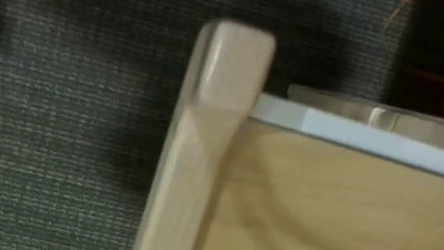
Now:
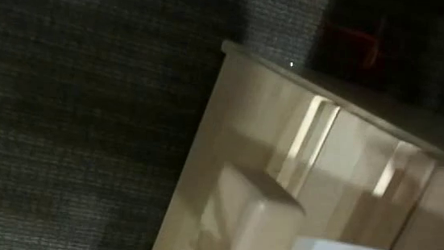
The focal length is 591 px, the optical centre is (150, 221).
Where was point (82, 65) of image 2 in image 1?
[149, 112]
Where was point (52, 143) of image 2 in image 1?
[120, 189]
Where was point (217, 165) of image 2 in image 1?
hidden
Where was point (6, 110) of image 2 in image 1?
[75, 155]
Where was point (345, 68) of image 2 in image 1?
[422, 111]
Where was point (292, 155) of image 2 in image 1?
hidden
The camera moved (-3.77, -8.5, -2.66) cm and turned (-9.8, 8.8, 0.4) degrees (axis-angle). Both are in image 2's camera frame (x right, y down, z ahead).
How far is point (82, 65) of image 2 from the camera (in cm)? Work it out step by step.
Match in image 1: (149, 112)
Lens distortion: small
Corrected for the turn = (149, 112) rotated by (9.8, -8.8, -0.4) degrees = (54, 1)
Parallax in y = 1 - 65 = -64 px
Pixels from centre = 1 - 221 = -220 px
Depth = (focal length * move down - pixels from centre * move ahead) / parallax = (591 * (-8.5) - (-220) * (-2.66)) / (-64) = (-5023.5 - 585.2) / (-64) = -5608.7 / (-64) = 87.6 cm
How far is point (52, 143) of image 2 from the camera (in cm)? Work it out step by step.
Match in image 1: (120, 189)
Lens distortion: small
Corrected for the turn = (120, 189) rotated by (9.8, -8.8, -0.4) degrees = (25, 84)
Parallax in y = 84 - 143 = -59 px
Pixels from centre = 84 - 221 = -137 px
Depth = (focal length * move down - pixels from centre * move ahead) / parallax = (591 * (-8.5) - (-137) * (-2.66)) / (-59) = (-5023.5 - 364.42) / (-59) = -5387.92 / (-59) = 91.3 cm
